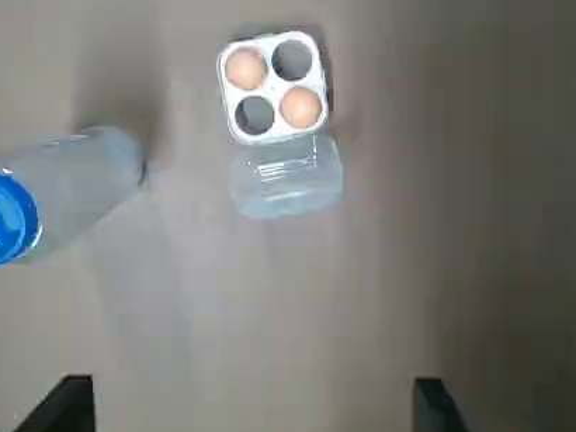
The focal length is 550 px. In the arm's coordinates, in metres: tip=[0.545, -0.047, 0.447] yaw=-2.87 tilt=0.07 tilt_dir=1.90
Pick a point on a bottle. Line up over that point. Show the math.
Bottle: at (20, 204)
Where the gripper would land: (283, 174)
Gap right in the image ≈ -0.172 m
Gap up in the image ≈ 0.014 m, after correcting for the viewing angle (in raw pixels, the point is below the landing spot)
Image right, in the arm's axes = (cos(yaw), sin(yaw)) = (cos(-2.87), sin(-2.87)) = (-0.963, -0.268)
Image up, in the arm's axes = (-sin(yaw), cos(yaw)) = (0.268, -0.963)
Move = gap right × image right + gap up × image up = -0.172 × (-0.963, -0.268) + 0.014 × (0.268, -0.963) = (0.169, 0.033) m
Goal = tip + move = (0.545, -0.047) + (0.169, 0.033) = (0.714, -0.014) m
Length of the move = √(0.169² + 0.033²) = 0.172 m
Already lined up (within 0.02 m)? 0.172 ≥ 0.02, so no
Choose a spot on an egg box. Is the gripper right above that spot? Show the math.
Egg box: at (273, 82)
Where the gripper would land: (283, 174)
Gap right in the image ≈ -0.010 m
Gap up in the image ≈ 0.097 m
Image right, in the arm's axes = (cos(yaw), sin(yaw)) = (cos(-2.87), sin(-2.87)) = (-0.963, -0.268)
Image up, in the arm's axes = (-sin(yaw), cos(yaw)) = (0.268, -0.963)
Move = gap right × image right + gap up × image up = -0.010 × (-0.963, -0.268) + 0.097 × (0.268, -0.963) = (0.036, -0.091) m
Goal = tip + move = (0.545, -0.047) + (0.036, -0.091) = (0.581, -0.138) m
Length of the move = √(0.036² + (-0.091)²) = 0.098 m
Lined up (within 0.02 m)? 0.098 ≥ 0.02, so no
